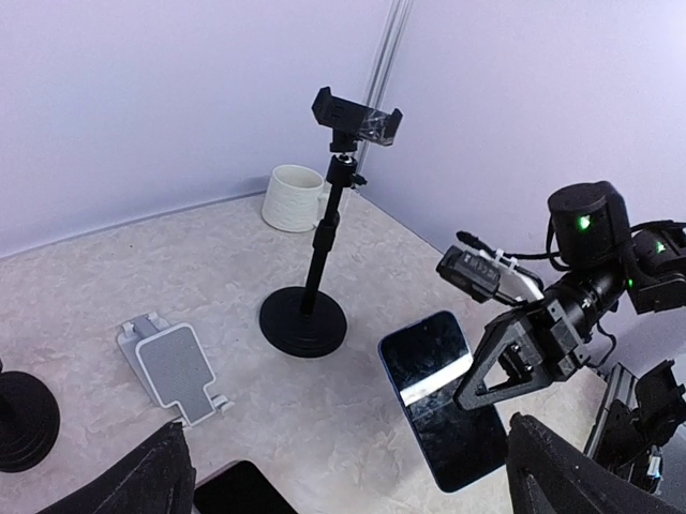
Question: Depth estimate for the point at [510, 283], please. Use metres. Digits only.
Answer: 0.29

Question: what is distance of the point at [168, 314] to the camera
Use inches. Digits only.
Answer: 17

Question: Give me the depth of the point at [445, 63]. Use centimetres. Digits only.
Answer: 68

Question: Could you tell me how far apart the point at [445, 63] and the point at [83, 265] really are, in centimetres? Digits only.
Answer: 73

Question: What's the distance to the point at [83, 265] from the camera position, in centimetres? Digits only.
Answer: 45

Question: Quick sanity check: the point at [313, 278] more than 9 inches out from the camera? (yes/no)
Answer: Yes

